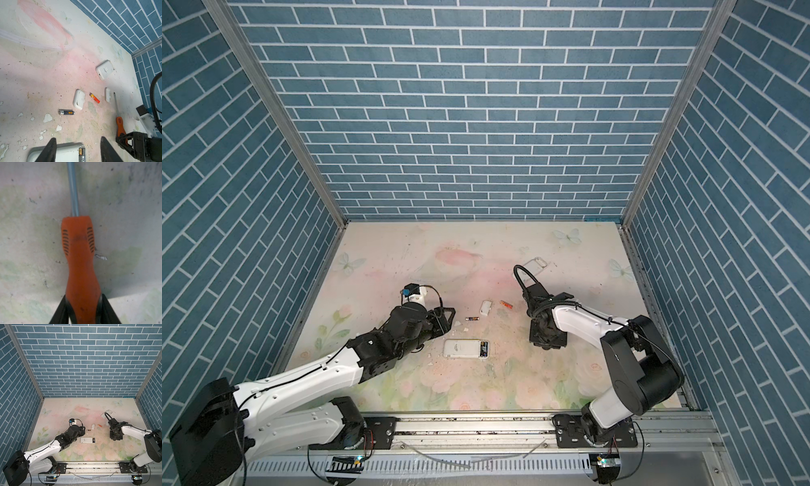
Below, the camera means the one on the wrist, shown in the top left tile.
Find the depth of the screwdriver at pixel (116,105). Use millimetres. 394 millimetres
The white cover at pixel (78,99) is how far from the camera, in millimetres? 263 millimetres
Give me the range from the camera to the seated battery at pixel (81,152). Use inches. 8.7 inches
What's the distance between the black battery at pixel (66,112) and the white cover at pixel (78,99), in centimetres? 5.3 centimetres
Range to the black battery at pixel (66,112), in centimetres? 22.9 centimetres
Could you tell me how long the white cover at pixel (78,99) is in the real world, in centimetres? 5.3 centimetres
